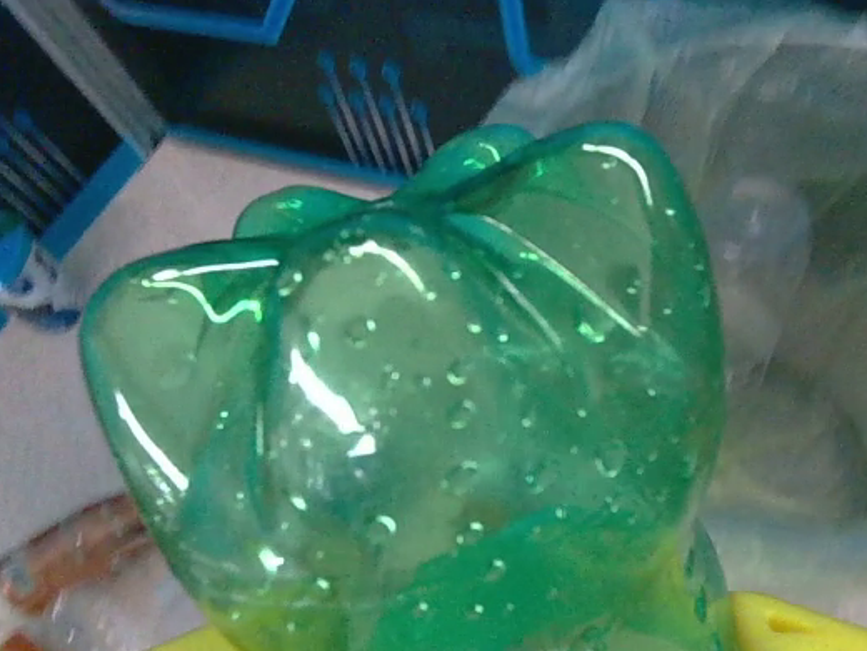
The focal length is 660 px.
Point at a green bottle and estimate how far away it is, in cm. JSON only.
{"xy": [441, 446], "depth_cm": 5.9}
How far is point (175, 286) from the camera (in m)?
0.061
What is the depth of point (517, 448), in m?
0.061
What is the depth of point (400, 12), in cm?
53.7
